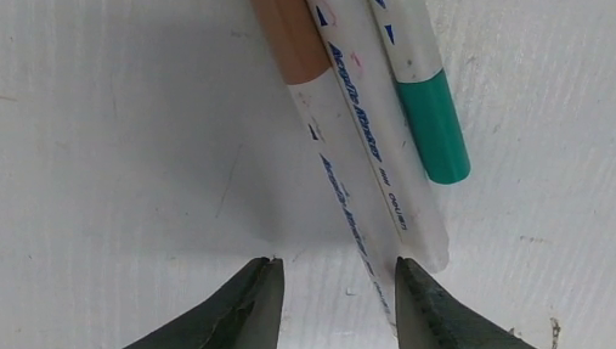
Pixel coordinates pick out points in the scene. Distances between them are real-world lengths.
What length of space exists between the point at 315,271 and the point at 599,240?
91 millimetres

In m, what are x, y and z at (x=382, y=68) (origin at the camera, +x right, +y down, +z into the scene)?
(0.019, -0.027, 0.134)

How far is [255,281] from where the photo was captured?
118 millimetres

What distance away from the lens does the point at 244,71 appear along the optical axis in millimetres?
141

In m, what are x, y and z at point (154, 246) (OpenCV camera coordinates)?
(-0.045, 0.021, 0.158)

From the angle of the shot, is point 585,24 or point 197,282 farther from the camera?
point 197,282

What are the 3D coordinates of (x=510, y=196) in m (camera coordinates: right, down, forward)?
(0.061, 0.007, 0.154)

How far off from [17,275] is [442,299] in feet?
0.42

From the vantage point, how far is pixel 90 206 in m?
0.15

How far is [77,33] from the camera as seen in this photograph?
137 millimetres

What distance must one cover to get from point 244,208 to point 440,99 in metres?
0.06

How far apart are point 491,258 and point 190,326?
0.10 metres

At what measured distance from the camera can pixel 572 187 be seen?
0.15 m

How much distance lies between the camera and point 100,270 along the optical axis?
0.527ft

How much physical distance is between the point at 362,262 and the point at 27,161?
99 millimetres

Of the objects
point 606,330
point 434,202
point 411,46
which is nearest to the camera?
point 411,46

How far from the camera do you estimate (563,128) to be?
147 millimetres

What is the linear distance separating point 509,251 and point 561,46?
63 mm

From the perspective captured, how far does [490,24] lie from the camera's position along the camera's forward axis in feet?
0.45

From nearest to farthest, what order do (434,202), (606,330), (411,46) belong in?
1. (411,46)
2. (434,202)
3. (606,330)

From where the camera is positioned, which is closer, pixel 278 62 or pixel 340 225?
pixel 278 62

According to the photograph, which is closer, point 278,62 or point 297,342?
point 278,62

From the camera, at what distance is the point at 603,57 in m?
0.14
